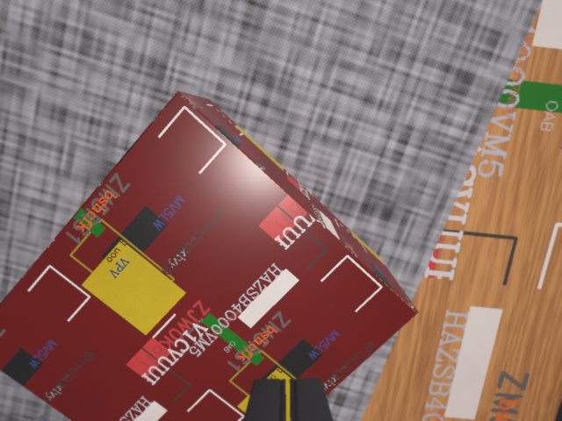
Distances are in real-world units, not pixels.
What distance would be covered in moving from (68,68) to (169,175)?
0.123m

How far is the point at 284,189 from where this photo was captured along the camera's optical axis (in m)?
0.174

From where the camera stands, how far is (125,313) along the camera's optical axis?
187 mm

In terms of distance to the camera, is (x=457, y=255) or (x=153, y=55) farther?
(x=457, y=255)

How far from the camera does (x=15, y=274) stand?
265 mm

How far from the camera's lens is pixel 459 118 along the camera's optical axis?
0.241 meters

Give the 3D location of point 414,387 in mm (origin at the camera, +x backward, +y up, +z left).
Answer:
(-286, -129, -98)

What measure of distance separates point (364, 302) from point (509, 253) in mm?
137

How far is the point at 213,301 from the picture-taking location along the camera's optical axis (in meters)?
0.185

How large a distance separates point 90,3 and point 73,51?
29 mm

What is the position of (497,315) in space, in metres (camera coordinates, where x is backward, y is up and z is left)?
(-0.272, -0.073, -0.151)

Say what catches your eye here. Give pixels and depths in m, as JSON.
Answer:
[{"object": "box", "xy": [195, 284], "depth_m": 0.183}]

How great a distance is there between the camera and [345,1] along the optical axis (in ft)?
0.742

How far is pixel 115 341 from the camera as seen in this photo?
19.0 cm

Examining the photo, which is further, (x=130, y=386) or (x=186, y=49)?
(x=186, y=49)

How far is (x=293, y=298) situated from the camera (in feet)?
0.607

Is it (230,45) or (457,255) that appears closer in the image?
(230,45)

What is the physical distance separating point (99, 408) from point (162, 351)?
47 mm
